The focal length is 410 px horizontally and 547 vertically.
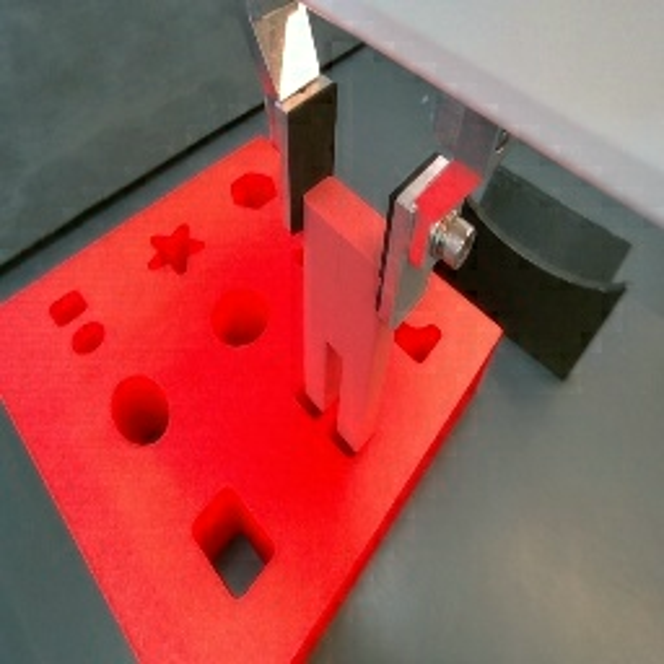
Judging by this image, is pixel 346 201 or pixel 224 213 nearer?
pixel 346 201

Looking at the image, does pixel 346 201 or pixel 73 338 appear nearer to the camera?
pixel 346 201

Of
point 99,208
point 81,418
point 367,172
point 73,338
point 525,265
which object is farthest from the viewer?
point 367,172

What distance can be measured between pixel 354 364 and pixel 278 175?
192mm

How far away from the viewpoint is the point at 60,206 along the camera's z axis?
0.337 m

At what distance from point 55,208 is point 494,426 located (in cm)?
36.7

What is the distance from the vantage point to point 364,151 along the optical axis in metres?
0.423

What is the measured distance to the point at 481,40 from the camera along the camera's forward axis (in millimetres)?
69

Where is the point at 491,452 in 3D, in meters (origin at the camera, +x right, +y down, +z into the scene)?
(0.111, 0.059, 0.268)

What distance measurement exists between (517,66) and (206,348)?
20.0 cm

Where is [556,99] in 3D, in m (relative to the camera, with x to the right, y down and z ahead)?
(0.037, -0.028, 0.065)

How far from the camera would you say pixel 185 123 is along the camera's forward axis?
399 mm

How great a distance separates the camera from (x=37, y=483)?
24.3 centimetres

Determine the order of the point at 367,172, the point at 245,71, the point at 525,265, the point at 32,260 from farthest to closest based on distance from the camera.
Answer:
the point at 245,71, the point at 367,172, the point at 32,260, the point at 525,265

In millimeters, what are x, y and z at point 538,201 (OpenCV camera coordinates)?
(186, -87, 351)

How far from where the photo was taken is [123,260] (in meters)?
0.266

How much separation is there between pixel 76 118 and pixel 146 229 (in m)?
0.135

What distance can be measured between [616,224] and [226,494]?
16.75 inches

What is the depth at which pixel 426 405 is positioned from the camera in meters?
0.224

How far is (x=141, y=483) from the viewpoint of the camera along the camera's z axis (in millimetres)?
195

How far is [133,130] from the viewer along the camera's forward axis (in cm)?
37.1

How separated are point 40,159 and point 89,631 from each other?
0.276m

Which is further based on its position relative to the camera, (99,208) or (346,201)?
(99,208)
